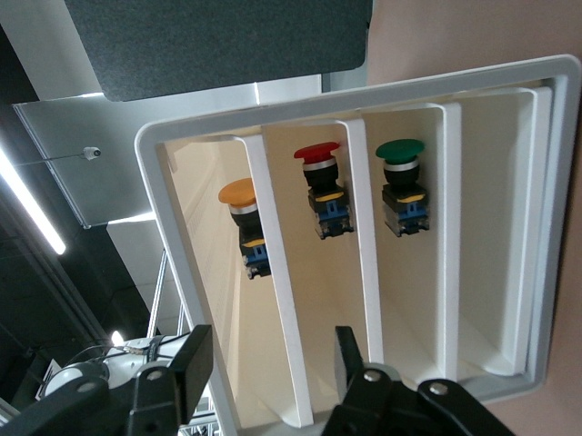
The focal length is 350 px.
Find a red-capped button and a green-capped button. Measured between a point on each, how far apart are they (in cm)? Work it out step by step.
Red-capped button: pixel (316, 153), depth ≈ 28.7 cm
Green-capped button: pixel (398, 152), depth ≈ 28.6 cm
Difference in the image plane ≈ 6.7 cm
Depth difference = 28.7 - 28.6 = 0.1 cm
Distance = √(difference in the image plane² + depth difference²) = √(6.7² + 0.1²) = 6.7 cm
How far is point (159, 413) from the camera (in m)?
0.090
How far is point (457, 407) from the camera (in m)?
0.097
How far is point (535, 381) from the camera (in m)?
0.317
